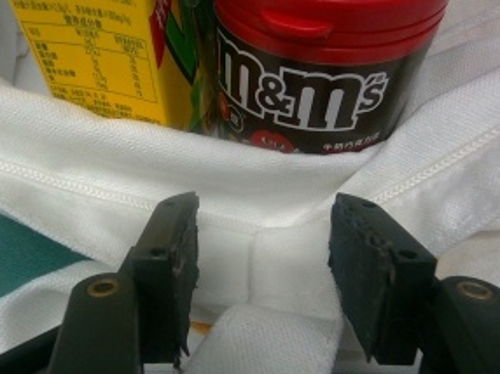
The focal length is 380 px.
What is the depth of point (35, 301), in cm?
10.5
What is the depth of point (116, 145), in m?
0.115
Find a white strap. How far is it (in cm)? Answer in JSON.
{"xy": [254, 367], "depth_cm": 6.7}
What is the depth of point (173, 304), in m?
0.069
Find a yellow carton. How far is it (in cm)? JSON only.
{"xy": [93, 53], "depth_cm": 10.6}
